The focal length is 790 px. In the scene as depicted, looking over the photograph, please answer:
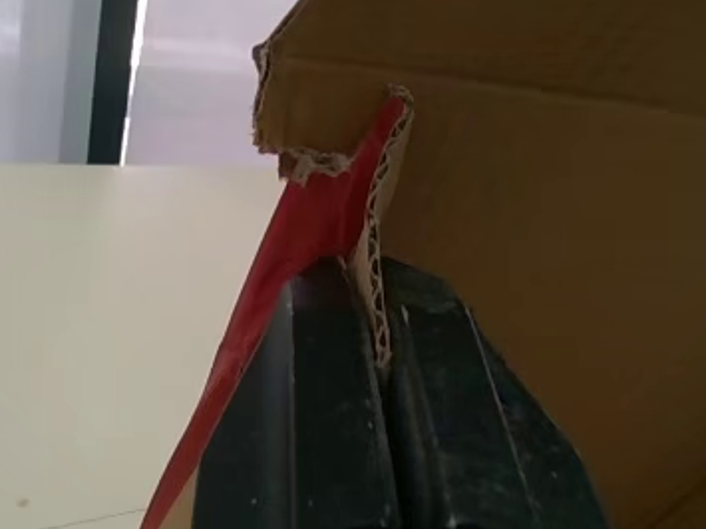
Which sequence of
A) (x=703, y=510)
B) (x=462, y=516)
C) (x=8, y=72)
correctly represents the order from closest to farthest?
(x=462, y=516) < (x=703, y=510) < (x=8, y=72)

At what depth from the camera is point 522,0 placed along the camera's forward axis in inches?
3.41

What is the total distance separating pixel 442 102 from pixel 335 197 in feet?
0.062

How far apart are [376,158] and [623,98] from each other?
0.126 feet

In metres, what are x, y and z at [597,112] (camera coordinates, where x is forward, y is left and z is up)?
(0.107, -0.033, 0.021)

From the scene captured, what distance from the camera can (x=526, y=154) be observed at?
109 millimetres

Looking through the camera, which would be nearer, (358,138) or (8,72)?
(358,138)

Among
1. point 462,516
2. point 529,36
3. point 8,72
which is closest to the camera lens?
point 462,516

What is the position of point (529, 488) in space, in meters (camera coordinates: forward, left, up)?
(0.063, -0.014, -0.017)

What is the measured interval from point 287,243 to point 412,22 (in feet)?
0.100

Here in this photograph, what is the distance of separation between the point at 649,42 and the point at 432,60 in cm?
2.9

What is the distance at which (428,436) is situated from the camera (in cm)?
6.5

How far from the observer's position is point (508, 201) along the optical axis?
114mm

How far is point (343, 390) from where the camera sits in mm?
67

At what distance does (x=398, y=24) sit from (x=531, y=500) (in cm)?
5.0

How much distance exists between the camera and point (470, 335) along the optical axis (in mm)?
74

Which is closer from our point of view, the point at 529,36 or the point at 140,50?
the point at 529,36

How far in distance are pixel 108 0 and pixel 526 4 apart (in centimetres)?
78.9

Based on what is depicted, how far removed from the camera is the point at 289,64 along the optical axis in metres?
0.085

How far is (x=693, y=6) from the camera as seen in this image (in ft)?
0.308

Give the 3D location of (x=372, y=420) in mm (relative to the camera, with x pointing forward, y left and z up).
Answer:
(65, -2, -13)

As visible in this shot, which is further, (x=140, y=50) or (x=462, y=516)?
(x=140, y=50)

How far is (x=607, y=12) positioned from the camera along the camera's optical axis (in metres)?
0.092
